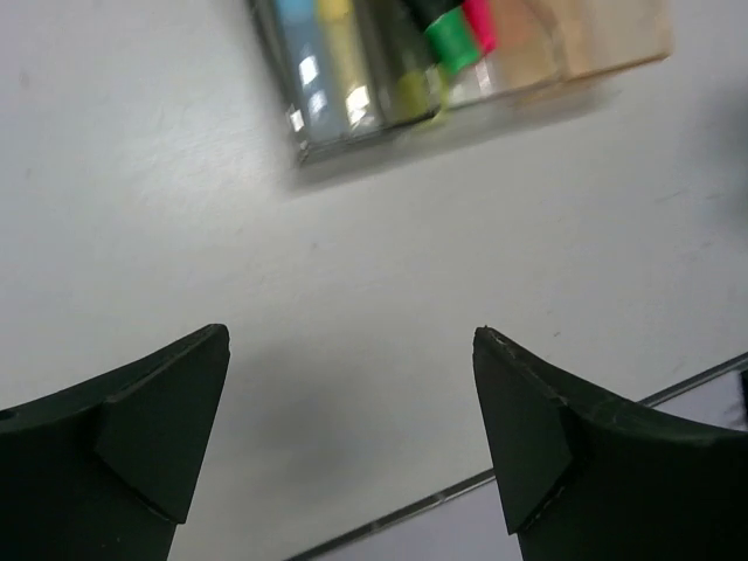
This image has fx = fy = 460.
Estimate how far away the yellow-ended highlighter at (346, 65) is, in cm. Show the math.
Actual size ~ 2.1 cm
Opposite edges: (333, 69), (365, 60)
Size in pixels = sqrt((365 - 333)**2 + (69 - 60)**2) = 33 px
Distance from the camera = focal length * actual size / size in pixels = 460 * 2.1 / 33 = 29.3 cm
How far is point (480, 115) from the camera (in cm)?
32.6
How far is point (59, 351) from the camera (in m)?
0.277
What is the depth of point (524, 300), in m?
0.347
